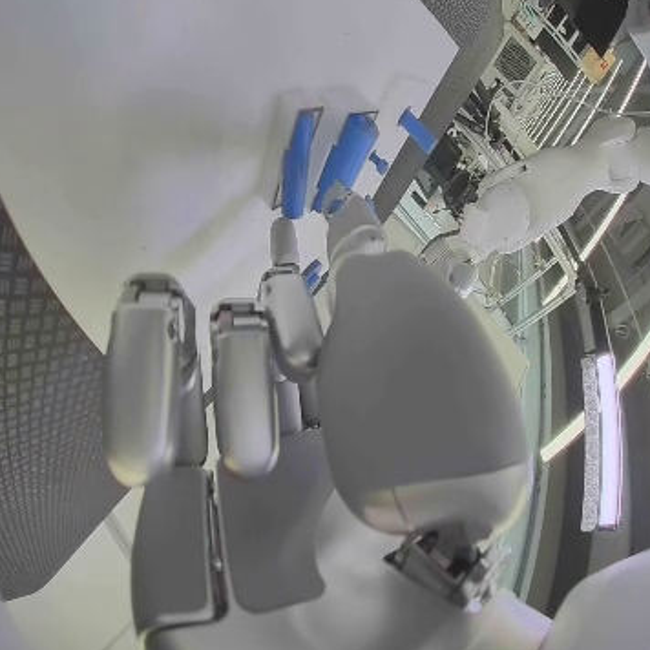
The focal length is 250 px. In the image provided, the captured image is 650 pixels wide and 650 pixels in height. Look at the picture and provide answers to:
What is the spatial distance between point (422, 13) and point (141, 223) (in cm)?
20.9

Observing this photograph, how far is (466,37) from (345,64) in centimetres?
25.5

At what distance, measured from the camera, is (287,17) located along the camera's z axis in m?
0.061

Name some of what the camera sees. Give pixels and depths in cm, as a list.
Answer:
- blue block [349, 152]: 13.0 cm

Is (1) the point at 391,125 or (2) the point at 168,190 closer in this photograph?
(2) the point at 168,190

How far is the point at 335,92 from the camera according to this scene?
0.377 feet

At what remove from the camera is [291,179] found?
0.114 metres

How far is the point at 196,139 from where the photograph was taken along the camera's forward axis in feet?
0.248

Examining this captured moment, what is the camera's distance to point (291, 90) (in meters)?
0.093

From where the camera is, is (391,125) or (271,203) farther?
(391,125)

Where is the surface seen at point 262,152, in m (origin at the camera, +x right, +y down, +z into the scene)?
(-0.034, -0.070, 0.111)

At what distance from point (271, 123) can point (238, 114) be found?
0.022 metres

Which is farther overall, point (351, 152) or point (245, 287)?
point (245, 287)

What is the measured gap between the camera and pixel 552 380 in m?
1.838

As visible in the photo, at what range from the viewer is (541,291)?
2306 mm

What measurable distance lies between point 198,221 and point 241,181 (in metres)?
0.028

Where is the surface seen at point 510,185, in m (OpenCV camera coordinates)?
(0.284, -0.163, 0.279)

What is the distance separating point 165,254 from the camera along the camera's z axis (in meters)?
0.104
